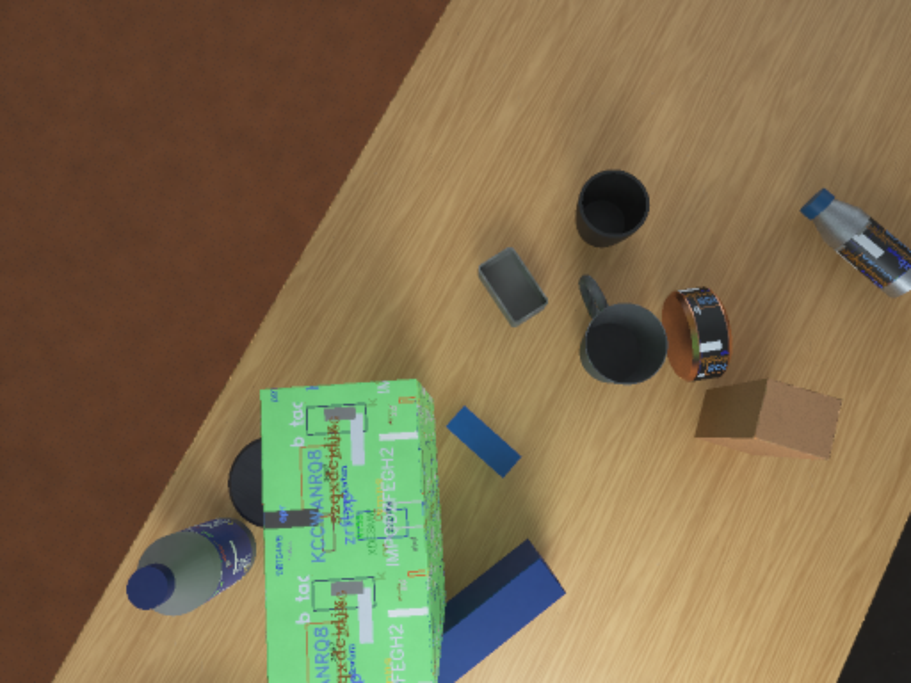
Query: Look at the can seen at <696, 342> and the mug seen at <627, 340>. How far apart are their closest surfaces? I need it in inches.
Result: Approximately 0.6in
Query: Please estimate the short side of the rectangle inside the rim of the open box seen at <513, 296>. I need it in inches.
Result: Approximately 1.5in
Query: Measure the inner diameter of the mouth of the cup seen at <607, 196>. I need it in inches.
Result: Approximately 2.3in
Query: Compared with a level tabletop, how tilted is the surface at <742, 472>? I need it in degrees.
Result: Approximately 0 degrees
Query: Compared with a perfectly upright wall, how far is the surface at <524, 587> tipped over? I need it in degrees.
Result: Approximately 89 degrees
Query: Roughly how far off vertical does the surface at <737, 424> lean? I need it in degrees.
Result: Approximately 0 degrees
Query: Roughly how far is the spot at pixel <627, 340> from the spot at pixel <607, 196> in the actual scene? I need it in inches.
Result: Approximately 5.7in
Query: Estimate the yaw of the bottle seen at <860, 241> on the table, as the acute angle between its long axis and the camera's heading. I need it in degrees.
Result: Approximately 42 degrees
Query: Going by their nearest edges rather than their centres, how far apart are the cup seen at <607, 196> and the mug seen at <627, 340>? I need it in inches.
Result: Approximately 1.4in
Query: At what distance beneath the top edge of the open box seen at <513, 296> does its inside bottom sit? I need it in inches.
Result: Approximately 0.9in
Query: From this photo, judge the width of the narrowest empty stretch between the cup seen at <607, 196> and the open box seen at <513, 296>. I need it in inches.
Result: Approximately 2.5in
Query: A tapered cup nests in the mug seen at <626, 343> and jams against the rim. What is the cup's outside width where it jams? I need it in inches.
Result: Approximately 2.8in
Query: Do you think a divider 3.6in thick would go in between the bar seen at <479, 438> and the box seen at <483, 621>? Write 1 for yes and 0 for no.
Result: 0
